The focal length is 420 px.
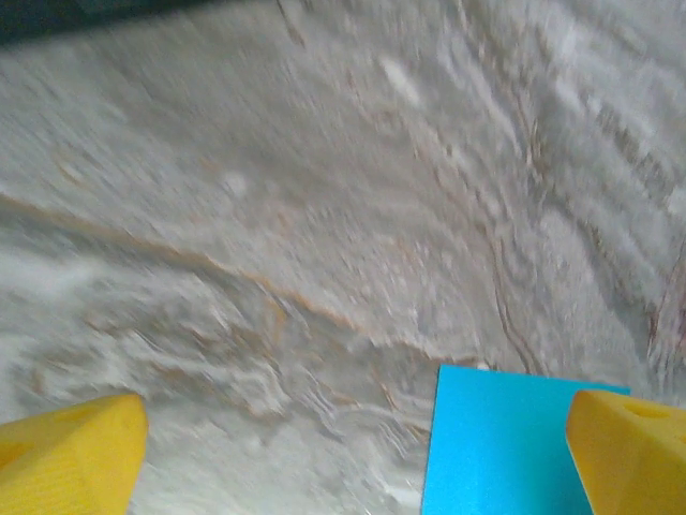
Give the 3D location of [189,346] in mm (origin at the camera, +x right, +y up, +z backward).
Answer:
(-66, -36, -174)

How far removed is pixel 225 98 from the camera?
188 millimetres

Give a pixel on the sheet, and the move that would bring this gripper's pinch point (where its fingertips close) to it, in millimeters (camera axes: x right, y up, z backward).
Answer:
(504, 440), offset (95, -77, -164)

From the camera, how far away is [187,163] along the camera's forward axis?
17.8cm

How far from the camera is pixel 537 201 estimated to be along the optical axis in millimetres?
287

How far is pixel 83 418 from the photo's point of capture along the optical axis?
0.253ft

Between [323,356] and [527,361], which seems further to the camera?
[527,361]

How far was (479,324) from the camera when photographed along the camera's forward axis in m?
0.254

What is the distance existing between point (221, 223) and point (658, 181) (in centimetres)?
38.1

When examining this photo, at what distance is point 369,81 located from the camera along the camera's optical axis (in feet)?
0.740

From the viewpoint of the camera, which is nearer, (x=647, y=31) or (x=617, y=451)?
(x=617, y=451)

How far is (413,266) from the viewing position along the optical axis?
0.232 m

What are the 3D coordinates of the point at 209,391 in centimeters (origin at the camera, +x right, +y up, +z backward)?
(-5.9, -5.6, -17.7)

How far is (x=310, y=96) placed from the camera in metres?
0.208

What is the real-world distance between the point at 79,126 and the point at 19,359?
89mm

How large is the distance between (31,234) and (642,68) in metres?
0.459

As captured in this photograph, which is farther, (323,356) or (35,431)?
(323,356)

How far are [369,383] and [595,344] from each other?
197 millimetres
